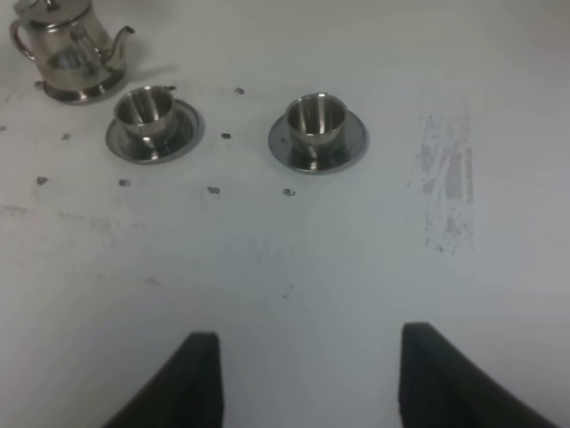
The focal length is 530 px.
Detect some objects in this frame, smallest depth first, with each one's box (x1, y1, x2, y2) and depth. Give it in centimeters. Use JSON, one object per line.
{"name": "metal cup", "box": [285, 93, 348, 159], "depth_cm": 51.0}
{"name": "metal saucer", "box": [269, 111, 368, 174], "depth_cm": 51.1}
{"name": "metal cup", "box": [115, 86, 178, 149], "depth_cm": 53.8}
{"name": "metal saucer", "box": [106, 100, 204, 165], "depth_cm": 54.7}
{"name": "silver metal teapot", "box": [11, 0, 134, 103], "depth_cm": 55.9}

